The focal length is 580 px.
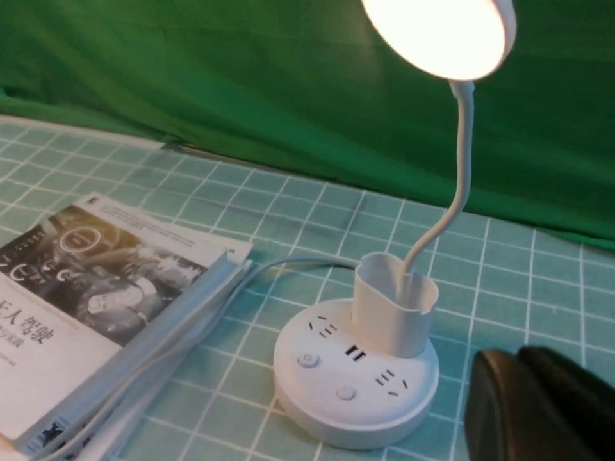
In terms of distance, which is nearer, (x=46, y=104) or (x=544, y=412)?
(x=544, y=412)

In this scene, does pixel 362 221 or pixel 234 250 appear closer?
pixel 234 250

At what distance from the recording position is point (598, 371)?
1.634 feet

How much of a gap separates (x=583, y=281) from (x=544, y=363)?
0.522 m

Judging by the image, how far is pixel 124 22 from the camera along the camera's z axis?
28.05 inches

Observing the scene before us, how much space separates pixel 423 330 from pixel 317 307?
0.098 m

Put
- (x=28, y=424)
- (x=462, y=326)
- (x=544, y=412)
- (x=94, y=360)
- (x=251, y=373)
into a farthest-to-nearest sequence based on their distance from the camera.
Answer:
(x=462, y=326)
(x=251, y=373)
(x=94, y=360)
(x=28, y=424)
(x=544, y=412)

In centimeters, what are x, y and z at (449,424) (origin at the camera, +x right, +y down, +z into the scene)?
(11.0, 15.1, 45.6)

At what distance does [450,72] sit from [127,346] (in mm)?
321

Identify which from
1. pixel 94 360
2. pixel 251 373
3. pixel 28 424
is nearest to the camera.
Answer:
pixel 28 424

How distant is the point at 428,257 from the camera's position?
602 millimetres

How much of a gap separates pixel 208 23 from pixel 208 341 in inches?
14.55

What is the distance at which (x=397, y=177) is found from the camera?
2.214ft

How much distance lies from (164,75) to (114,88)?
0.087 meters

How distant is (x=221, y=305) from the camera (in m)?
0.534

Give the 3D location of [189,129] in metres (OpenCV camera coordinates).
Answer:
(-0.153, -0.131, 0.751)

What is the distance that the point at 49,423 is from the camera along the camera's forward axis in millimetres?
413

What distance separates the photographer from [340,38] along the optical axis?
614 millimetres

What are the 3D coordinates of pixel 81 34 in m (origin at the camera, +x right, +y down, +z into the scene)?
(-0.291, -0.254, 0.746)

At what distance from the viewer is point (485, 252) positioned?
1.999 feet

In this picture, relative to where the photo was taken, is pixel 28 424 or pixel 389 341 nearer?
pixel 28 424

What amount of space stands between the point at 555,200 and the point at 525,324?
0.534 feet

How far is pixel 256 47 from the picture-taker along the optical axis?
0.658 m
